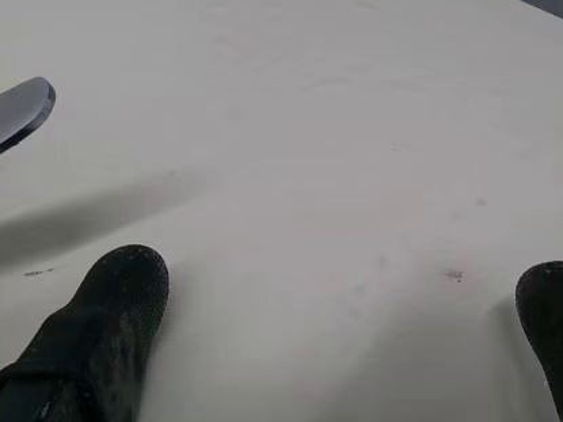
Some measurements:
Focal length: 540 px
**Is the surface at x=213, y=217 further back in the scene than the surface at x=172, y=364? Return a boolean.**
true

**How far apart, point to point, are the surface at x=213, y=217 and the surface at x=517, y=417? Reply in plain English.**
The distance is about 85 mm.

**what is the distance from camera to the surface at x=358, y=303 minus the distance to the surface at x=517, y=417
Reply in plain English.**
22 mm farther.

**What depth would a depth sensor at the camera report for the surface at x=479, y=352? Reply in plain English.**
The depth is 113 mm.

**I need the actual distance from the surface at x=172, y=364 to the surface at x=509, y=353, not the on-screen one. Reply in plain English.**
Approximately 71 mm.

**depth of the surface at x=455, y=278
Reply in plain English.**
131 mm.

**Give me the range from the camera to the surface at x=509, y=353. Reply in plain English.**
The surface at x=509, y=353 sits about 113 mm away.

